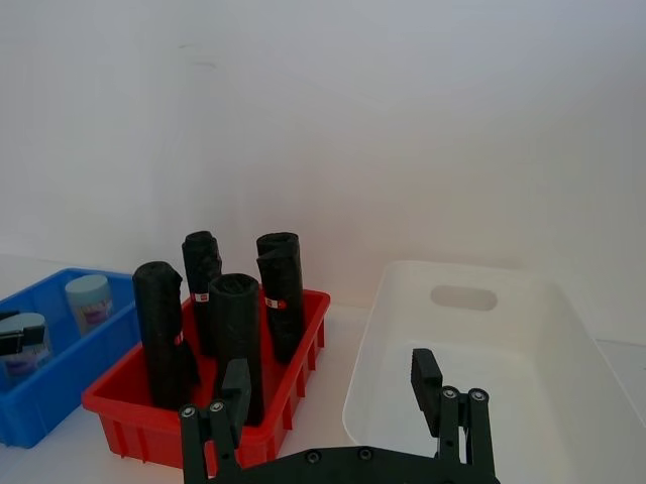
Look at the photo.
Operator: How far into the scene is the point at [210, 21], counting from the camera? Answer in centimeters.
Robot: 51.9 centimeters.
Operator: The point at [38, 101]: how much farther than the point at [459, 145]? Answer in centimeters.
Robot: 14.4 centimeters.
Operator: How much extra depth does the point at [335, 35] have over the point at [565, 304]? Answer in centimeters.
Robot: 8.3 centimeters.
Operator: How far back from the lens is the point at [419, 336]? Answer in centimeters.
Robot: 51.7 centimeters.
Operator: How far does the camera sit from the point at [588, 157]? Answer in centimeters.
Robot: 45.7 centimeters.
